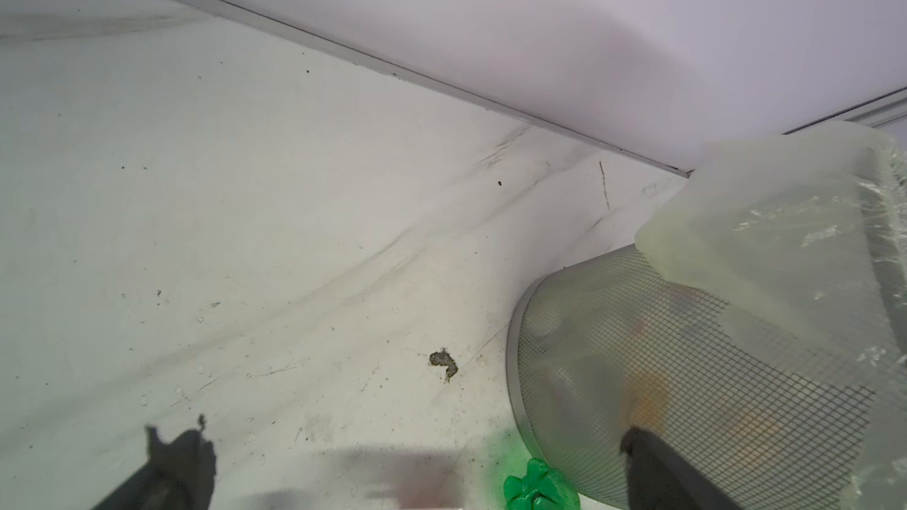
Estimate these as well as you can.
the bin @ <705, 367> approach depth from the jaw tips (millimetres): 132
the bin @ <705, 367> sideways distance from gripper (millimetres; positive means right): +178
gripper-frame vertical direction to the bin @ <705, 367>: down
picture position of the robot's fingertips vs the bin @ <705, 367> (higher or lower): lower
